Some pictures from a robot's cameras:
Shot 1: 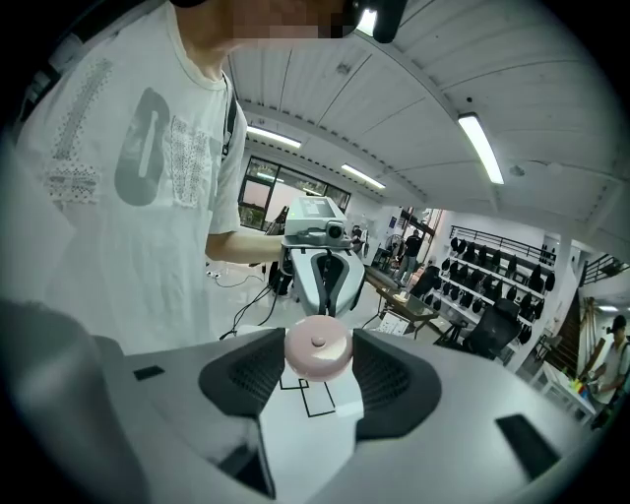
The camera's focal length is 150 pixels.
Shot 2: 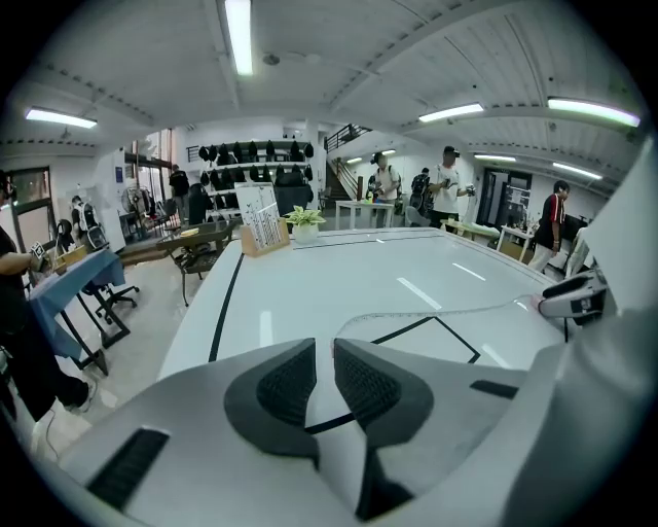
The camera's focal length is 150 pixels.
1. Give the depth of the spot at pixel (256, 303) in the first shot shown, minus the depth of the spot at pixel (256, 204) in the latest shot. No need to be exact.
1.5 metres
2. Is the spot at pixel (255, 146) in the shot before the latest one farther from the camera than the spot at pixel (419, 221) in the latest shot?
Yes
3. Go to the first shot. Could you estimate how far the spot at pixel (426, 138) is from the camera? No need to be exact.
About 1.5 metres
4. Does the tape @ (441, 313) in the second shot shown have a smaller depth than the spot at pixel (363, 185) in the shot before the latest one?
Yes
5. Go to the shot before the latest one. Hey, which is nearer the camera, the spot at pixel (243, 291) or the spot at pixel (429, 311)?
The spot at pixel (429, 311)
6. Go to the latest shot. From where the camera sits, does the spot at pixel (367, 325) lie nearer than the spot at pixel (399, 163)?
Yes
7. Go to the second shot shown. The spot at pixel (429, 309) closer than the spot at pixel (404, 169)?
Yes
